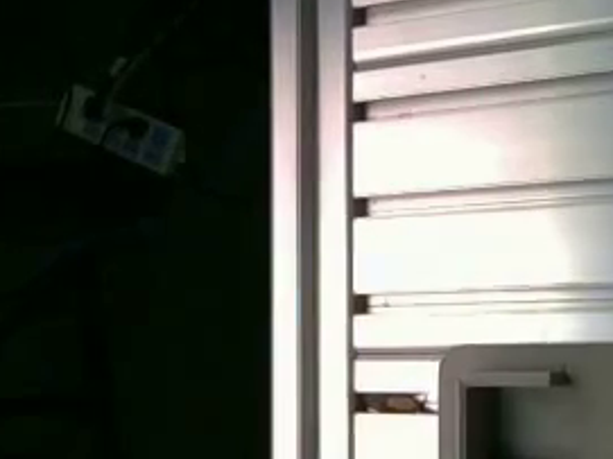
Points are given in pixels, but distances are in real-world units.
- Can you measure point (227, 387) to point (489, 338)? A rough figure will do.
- 0.9 metres.
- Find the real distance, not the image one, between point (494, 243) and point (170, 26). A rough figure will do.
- 1.1 metres.
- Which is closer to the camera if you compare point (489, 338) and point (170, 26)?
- Point (489, 338).
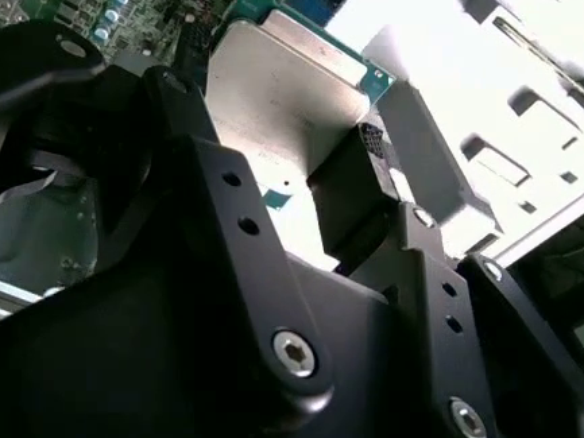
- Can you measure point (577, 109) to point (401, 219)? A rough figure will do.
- 0.4 metres.
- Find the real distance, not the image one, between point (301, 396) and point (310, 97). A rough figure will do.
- 0.1 metres.
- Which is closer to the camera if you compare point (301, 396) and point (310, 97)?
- Point (301, 396).
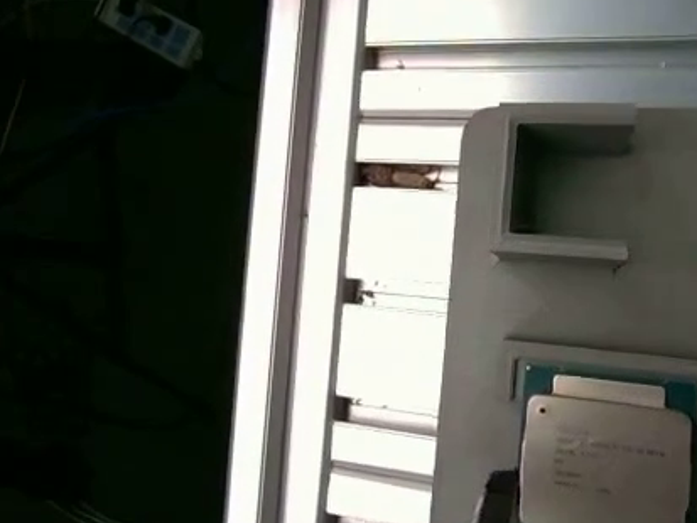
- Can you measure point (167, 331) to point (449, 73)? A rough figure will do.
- 1.0 metres.
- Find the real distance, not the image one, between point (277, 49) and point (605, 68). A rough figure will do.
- 0.1 metres.
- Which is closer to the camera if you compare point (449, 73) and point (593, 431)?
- Point (593, 431).
